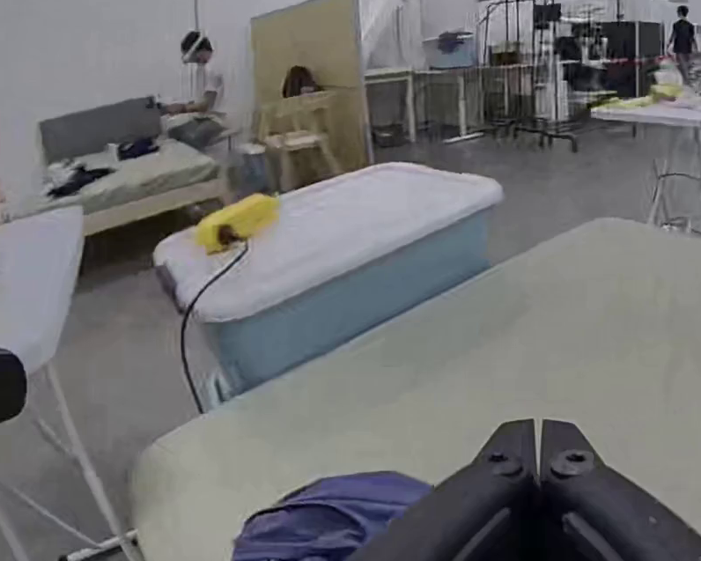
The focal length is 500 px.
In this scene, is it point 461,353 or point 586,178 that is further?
point 586,178

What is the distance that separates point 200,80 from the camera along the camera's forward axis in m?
3.757

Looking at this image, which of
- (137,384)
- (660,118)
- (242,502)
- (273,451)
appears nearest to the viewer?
(242,502)

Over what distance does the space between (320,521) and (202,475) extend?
9.12 inches

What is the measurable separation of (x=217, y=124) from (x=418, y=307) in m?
3.423

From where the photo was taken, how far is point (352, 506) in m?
0.464

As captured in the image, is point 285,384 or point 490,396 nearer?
point 490,396

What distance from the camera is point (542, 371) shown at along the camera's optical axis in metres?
0.658

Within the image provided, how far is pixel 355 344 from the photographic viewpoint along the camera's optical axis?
0.816 meters

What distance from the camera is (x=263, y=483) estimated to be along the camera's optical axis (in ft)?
1.932

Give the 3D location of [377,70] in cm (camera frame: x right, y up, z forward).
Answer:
(17.7, 206.0, 474.2)

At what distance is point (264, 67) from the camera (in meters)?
4.142

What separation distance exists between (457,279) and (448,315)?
114mm

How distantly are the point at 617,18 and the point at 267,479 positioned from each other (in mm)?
7316

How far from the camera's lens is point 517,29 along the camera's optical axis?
5.159 meters

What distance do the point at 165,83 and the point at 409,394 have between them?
166.90 inches

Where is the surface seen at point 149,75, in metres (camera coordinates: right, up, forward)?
(-1.873, 1.635, 4.032)

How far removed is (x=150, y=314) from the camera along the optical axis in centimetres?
232.0

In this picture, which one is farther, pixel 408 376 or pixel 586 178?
pixel 586 178

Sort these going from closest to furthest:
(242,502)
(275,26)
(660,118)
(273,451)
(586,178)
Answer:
(242,502) < (273,451) < (660,118) < (586,178) < (275,26)

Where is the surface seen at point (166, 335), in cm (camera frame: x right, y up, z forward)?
(-80.6, -24.2, 212.5)

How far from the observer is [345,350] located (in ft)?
2.654

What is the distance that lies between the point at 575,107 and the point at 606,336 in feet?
16.337
